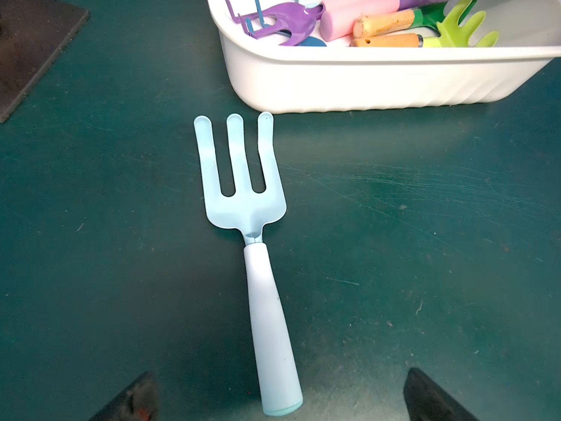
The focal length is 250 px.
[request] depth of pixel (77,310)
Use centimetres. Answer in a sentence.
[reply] The distance between the lens and pixel (77,310) is 16.0 cm.
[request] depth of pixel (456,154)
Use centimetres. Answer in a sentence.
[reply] The distance between the lens and pixel (456,154) is 25.4 cm.
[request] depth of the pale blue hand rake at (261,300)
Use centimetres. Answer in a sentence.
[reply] The distance between the lens and the pale blue hand rake at (261,300) is 15.9 cm.
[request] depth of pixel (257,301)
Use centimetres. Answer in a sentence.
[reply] The distance between the lens and pixel (257,301) is 15.9 cm.
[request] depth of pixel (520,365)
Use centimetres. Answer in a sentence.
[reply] The distance between the lens and pixel (520,365) is 18.2 cm.
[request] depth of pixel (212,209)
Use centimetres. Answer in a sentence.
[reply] The distance between the lens and pixel (212,209) is 19.4 cm.
